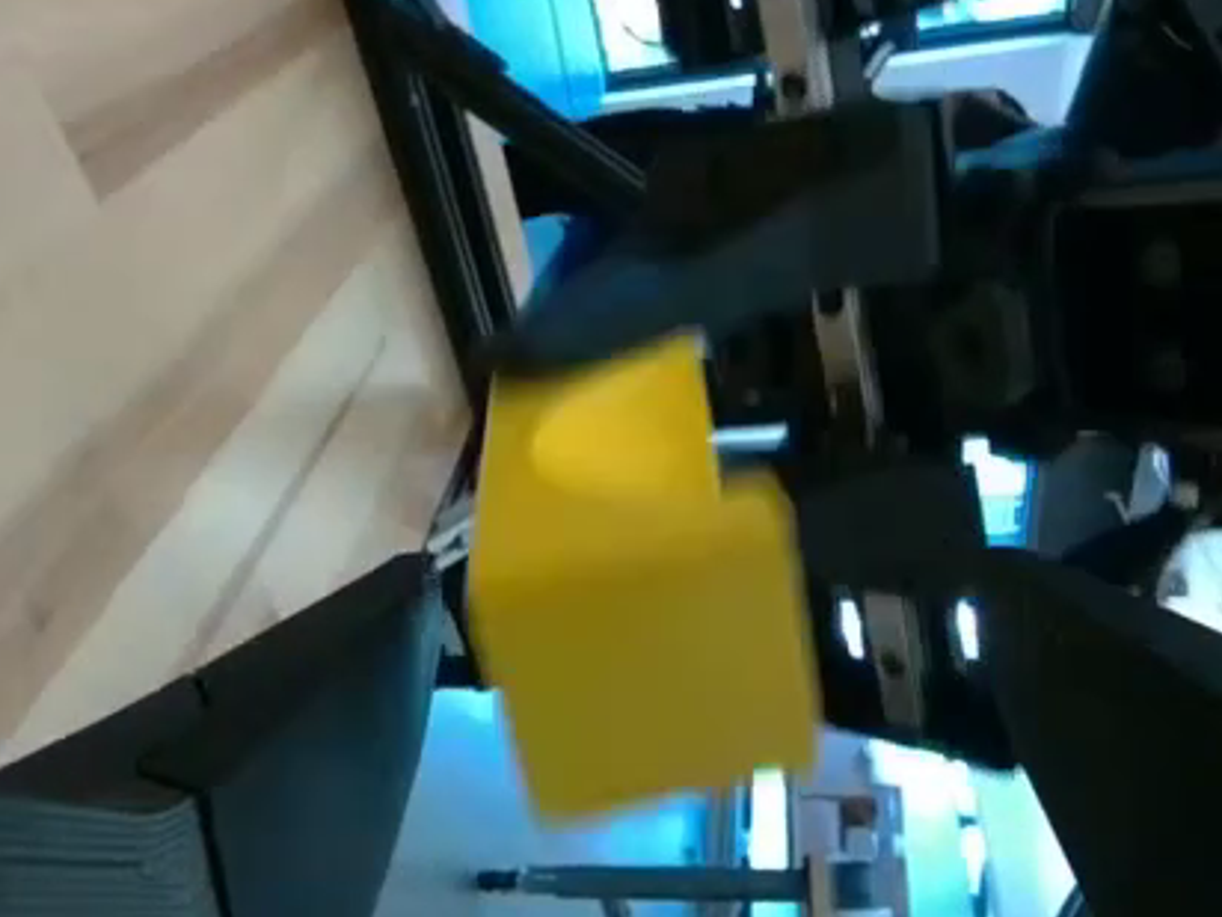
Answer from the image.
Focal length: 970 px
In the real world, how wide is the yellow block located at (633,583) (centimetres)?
3.0 centimetres
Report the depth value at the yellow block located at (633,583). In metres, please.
0.085 metres
